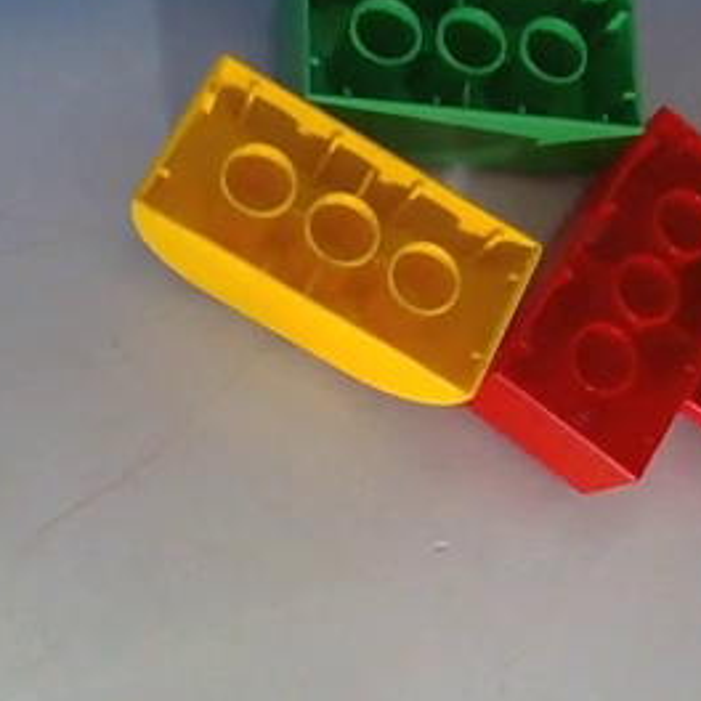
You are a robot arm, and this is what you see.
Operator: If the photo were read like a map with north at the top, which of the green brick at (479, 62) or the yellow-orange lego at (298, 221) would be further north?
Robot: the green brick
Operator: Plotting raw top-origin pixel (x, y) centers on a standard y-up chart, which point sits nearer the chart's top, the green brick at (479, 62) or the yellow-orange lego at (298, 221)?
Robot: the yellow-orange lego
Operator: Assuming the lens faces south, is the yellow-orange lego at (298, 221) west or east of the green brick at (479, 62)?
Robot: east
